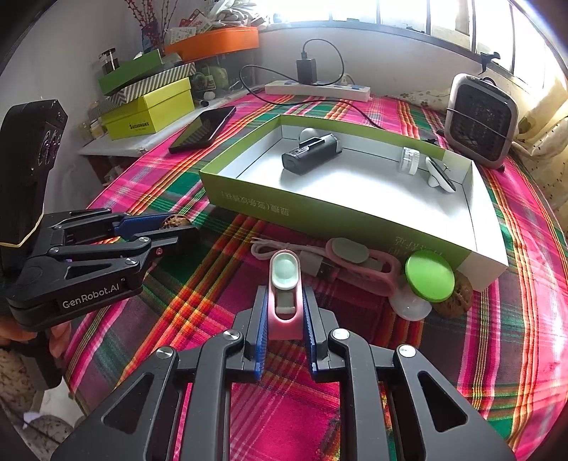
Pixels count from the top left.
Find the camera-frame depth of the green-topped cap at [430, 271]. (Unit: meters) About 0.097 meters.
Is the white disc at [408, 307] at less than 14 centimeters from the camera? Yep.
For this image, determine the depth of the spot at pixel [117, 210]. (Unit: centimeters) About 21.1 centimeters.
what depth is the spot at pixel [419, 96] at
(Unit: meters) About 0.376 meters.
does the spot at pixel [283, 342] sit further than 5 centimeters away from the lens Yep.
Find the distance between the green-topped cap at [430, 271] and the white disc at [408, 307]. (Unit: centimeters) About 2.6 centimeters.
